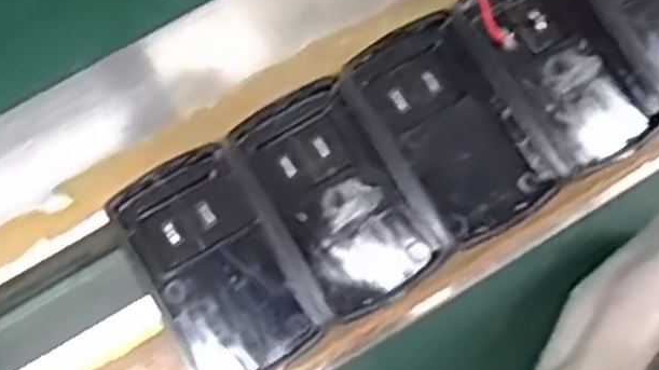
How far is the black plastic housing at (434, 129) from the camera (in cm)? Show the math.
Endpoints: (384, 38), (503, 226)
True span ≈ 7.1 cm
Apparent span = √((503 − 384)² + (226 − 38)²) = 222 px
Focal length ≈ 830 px
Depth = focal length × true span ÷ apparent span = 830 × 7.1 ÷ 222 = 26.5 cm
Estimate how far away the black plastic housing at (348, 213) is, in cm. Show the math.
Endpoints: (278, 102), (395, 293)
True span ≈ 7.0 cm
Apparent span = √((395 − 278)² + (293 − 102)²) = 224 px
Depth = focal length × true span ÷ apparent span = 830 × 7.0 ÷ 224 = 25.9 cm
